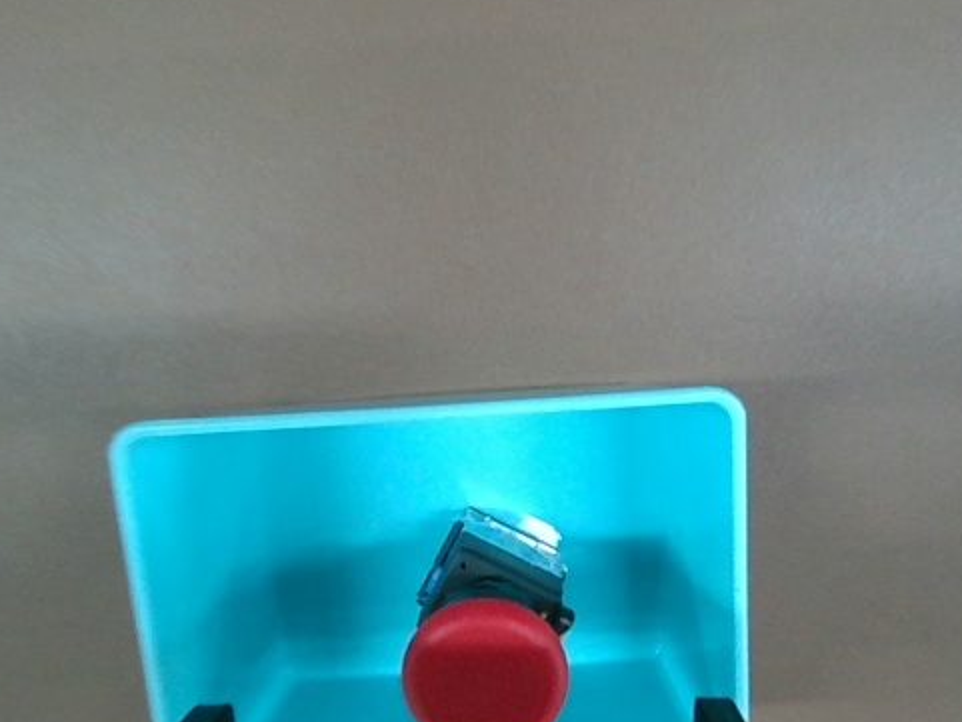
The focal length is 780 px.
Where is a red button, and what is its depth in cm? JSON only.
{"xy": [487, 673], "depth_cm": 17.2}
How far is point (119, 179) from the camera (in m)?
0.229
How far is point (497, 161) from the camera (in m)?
0.229
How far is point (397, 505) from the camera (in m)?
0.246
